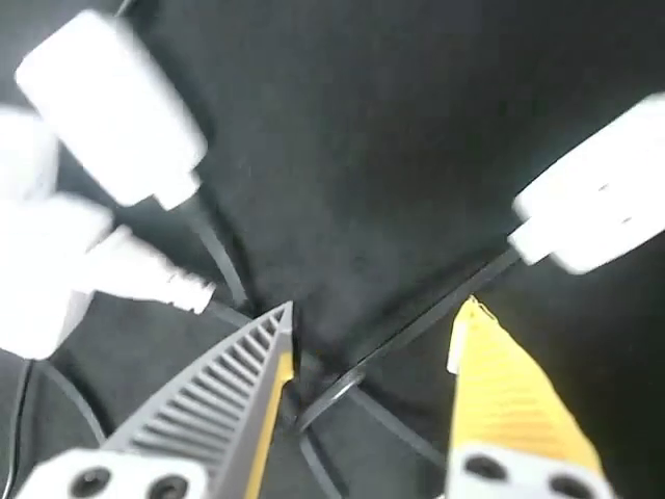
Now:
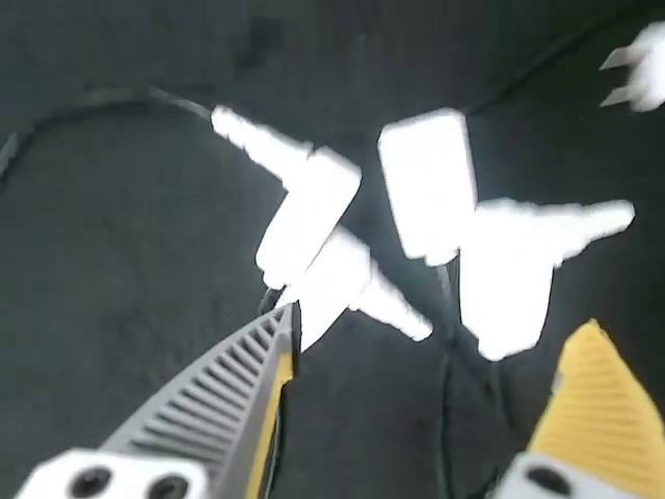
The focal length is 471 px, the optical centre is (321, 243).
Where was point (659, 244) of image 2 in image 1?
[457, 57]
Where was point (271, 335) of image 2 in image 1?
on the gripper
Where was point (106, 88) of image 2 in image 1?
out of view
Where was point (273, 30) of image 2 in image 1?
out of view
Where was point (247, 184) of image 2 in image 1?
out of view
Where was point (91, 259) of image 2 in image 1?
out of view
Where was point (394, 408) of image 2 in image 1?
hidden
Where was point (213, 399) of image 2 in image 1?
on the gripper
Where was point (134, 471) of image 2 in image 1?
on the gripper
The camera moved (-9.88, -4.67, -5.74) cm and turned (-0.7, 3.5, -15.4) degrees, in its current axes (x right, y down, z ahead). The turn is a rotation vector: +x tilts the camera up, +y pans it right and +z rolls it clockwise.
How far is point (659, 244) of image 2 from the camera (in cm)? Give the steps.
Match in image 1: (457, 57)
Lens distortion: small
Corrected for the turn = (457, 57) rotated by (0.7, -3.5, 15.4) degrees = (471, 92)
Parallax in x = 471 - 659 = -188 px
Pixels from centre = 471 - 321 = 150 px
Depth = (focal length * move right - pixels from centre * move ahead) / parallax = (471 * (-9.88) - 150 * (-5.74)) / (-188) = (-4653.48 - (-861)) / (-188) = -3792.48 / (-188) = 20.2 cm
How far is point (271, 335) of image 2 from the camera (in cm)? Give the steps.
Match in image 1: it moves with the camera, so can't triangulate
Estimated depth ~ 11.7 cm
